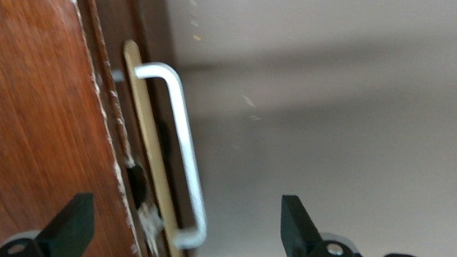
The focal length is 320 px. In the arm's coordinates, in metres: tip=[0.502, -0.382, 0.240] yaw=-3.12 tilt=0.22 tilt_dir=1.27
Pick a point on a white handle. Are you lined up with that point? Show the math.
White handle: pixel (188, 238)
Spot straight below the gripper: (214, 72)
Error right in the image ≈ -0.014 m
Error up in the image ≈ -0.103 m
Image right, in the arm's axes = (cos(yaw), sin(yaw)) = (cos(-3.12), sin(-3.12)) = (-1.000, -0.022)
Image up, in the arm's axes = (-sin(yaw), cos(yaw)) = (0.022, -1.000)
Move = error right · image right + error up · image up = -0.014 · (-1.000, -0.022) + (-0.103) · (0.022, -1.000) = (0.012, 0.103) m
Goal = tip + move = (0.502, -0.382) + (0.012, 0.103) = (0.514, -0.279) m
Distance to move = √(0.012² + 0.103²) = 0.104 m
Lined up (within 0.02 m)? 0.104 ≥ 0.02, so no
